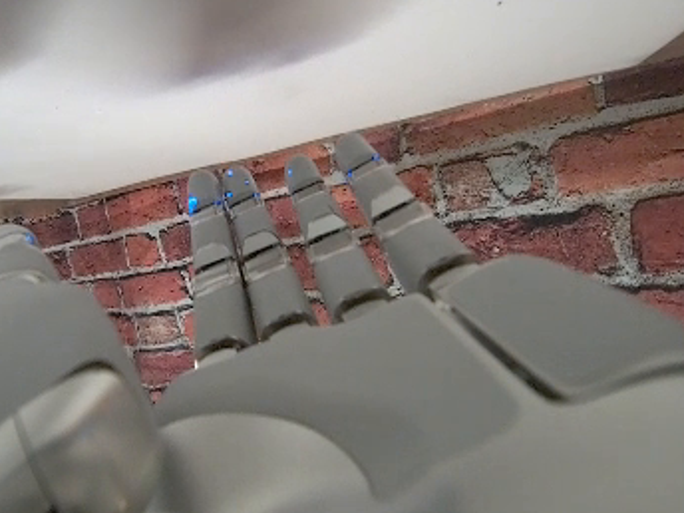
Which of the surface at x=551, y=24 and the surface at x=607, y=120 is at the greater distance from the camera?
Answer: the surface at x=607, y=120
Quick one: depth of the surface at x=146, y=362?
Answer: 32.4 inches
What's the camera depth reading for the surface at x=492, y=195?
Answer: 20.5 inches
